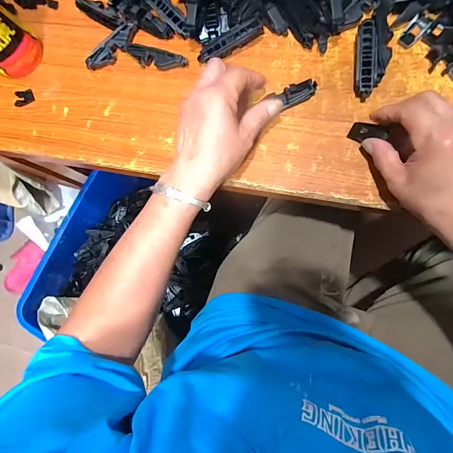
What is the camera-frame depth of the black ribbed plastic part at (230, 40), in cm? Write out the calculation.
Edge pixels: (198, 60), (262, 23)
True size across the view ≈ 8.5 cm
Size in the image = √((262 - 198)² + (60 - 23)²) = 74 px
Focal length ≈ 310 px
Distance from the camera = focal length × true size / size in the image = 310 × 8.5 / 74 = 35.6 cm
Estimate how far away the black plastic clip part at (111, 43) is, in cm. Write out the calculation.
Edge pixels: (88, 69), (136, 24)
True size across the view ≈ 8.1 cm
Size in the image = √((136 - 88)² + (69 - 24)²) = 66 px
Distance from the camera = focal length × true size / size in the image = 310 × 8.1 / 66 = 38.0 cm
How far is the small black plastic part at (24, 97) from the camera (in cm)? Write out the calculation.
Edge pixels: (15, 100), (35, 100)
True size across the view ≈ 2.5 cm
Size in the image = 35 - 15 = 20 px
Distance from the camera = focal length × true size / size in the image = 310 × 2.5 / 20 = 38.8 cm
